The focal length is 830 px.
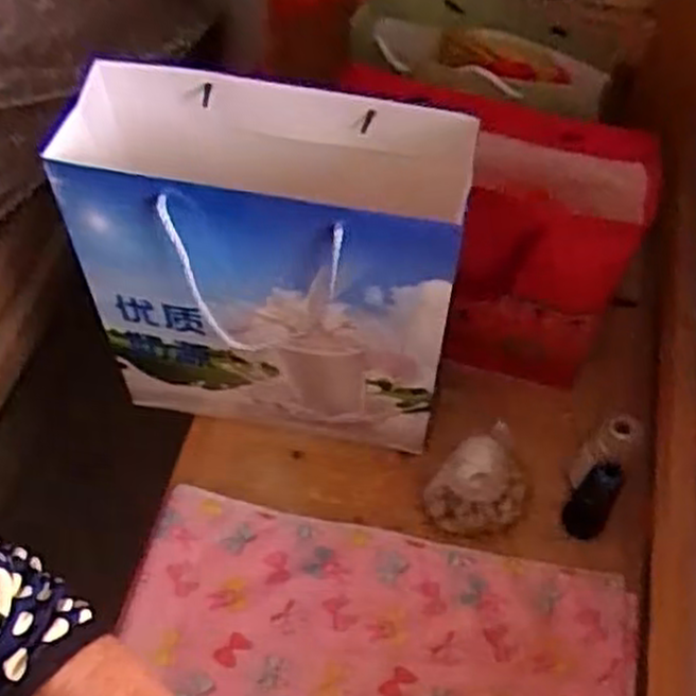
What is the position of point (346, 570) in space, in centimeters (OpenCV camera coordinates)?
(-0.2, 22.4, 82.1)

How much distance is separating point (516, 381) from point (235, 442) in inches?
13.12

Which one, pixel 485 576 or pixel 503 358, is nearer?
pixel 485 576

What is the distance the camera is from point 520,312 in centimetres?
87.4

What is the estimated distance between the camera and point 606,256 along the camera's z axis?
79.8 centimetres

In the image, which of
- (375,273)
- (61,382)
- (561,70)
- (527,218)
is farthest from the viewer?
(61,382)

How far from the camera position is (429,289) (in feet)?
2.268

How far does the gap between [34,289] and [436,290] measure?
21.14 inches

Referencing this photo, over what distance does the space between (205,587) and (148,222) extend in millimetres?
353

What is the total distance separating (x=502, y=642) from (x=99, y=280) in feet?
1.662

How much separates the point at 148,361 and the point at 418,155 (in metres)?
0.341

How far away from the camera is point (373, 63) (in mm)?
891

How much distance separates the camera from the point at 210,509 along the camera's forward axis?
848 millimetres

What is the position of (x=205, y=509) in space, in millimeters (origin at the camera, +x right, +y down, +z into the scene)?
(-146, 167, 847)

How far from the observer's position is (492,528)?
84.3 cm

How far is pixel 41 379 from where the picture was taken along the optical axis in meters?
1.050

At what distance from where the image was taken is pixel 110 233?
28.46 inches

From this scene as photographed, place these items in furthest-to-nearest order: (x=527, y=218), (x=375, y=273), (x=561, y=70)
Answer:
(x=561, y=70), (x=527, y=218), (x=375, y=273)

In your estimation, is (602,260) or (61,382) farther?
(61,382)

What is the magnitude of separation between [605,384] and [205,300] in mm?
488

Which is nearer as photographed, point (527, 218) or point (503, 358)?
point (527, 218)

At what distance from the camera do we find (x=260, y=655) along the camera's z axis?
0.768 meters

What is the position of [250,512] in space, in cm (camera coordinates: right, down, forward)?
(-10.0, 17.2, 85.3)
